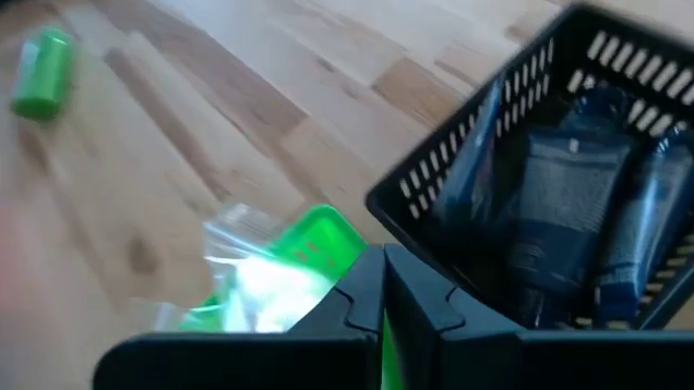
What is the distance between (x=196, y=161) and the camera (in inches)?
10.54

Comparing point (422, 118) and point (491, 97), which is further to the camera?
point (422, 118)

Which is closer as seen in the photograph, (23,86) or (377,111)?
(377,111)

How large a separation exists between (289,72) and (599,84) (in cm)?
20.9

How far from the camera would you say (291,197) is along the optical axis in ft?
0.77

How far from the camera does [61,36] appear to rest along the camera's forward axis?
0.36 metres

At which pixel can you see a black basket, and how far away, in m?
[575,206], 0.158 m

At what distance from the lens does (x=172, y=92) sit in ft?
1.00

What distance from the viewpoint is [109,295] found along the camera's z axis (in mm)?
239

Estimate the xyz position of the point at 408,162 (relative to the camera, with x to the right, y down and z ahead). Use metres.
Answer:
(0.029, -0.015, 0.165)

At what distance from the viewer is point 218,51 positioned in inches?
12.31

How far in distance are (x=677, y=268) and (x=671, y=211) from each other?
0.03 meters

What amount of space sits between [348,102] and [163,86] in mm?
175

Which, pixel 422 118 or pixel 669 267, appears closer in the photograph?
pixel 669 267

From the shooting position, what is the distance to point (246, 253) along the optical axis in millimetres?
227

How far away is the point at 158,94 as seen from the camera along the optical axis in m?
0.31

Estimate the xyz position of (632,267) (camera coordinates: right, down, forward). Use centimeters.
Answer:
(11.5, 2.9, 13.9)

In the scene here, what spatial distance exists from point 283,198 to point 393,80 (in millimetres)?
115
